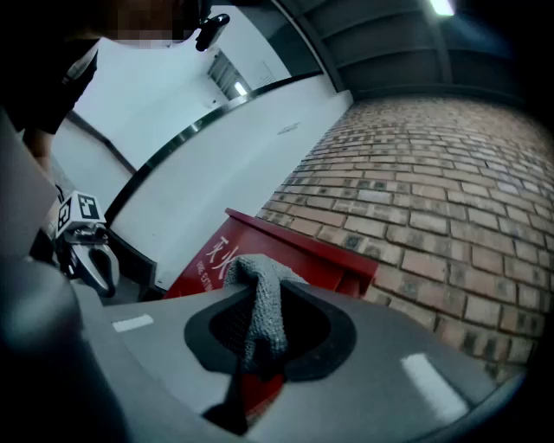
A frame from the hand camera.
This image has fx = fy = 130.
depth order pixel 331,214 vs pixel 348,284 - farther: Pixel 331,214.
straight-line distance pixel 366,245 to pixel 295,95: 118.5 cm.
range to pixel 223,176: 67.2 cm.
pixel 295,95 depth estimate: 83.1 cm.
pixel 366,245 camera depth: 30.0 cm.
pixel 348,239 observed depth: 34.0 cm.
